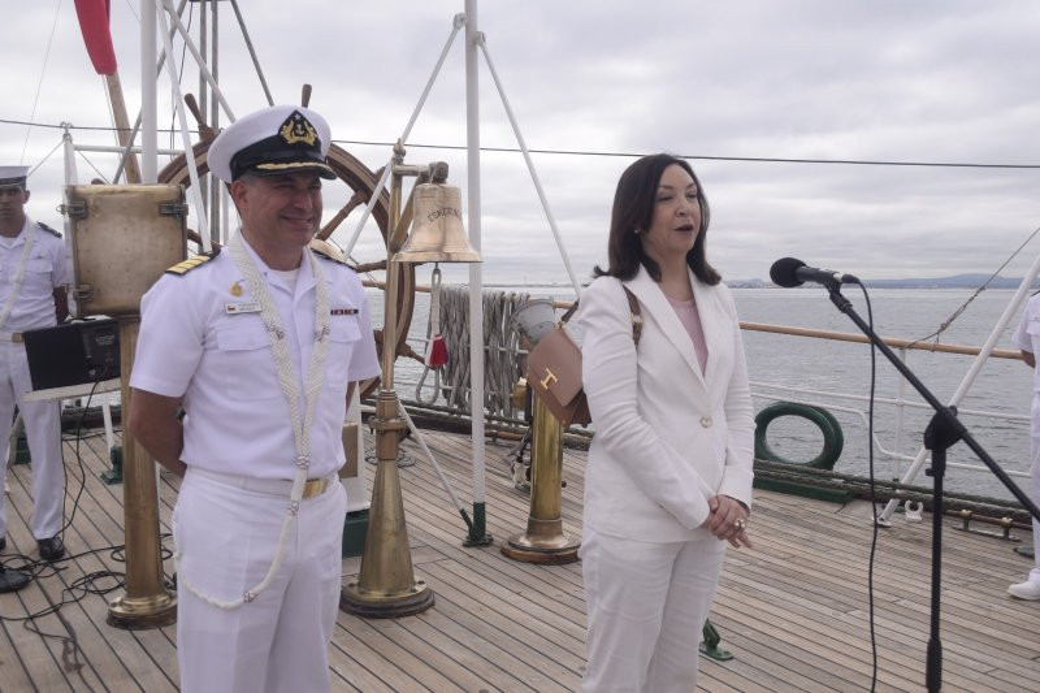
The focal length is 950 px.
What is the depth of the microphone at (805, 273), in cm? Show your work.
Edges: (771, 279), (859, 279)
Real span across the view ≈ 19.2 cm
Apparent span = 859 - 771 = 88 px
Distance = focal length * real span / apparent span = 950 * 19.2 / 88 = 207.3 cm
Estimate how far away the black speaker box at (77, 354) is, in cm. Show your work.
Edges: (26, 358), (120, 346)
Real span across the view ≈ 31.7 cm
Apparent span = sqrt((120 - 26)^2 + (358 - 346)^2) = 95 px
Distance = focal length * real span / apparent span = 950 * 31.7 / 95 = 317.0 cm
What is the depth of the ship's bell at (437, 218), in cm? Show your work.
Edges: (396, 256), (479, 256)
Real span across the view ≈ 28.5 cm
Apparent span = 479 - 396 = 83 px
Distance = focal length * real span / apparent span = 950 * 28.5 / 83 = 326.2 cm
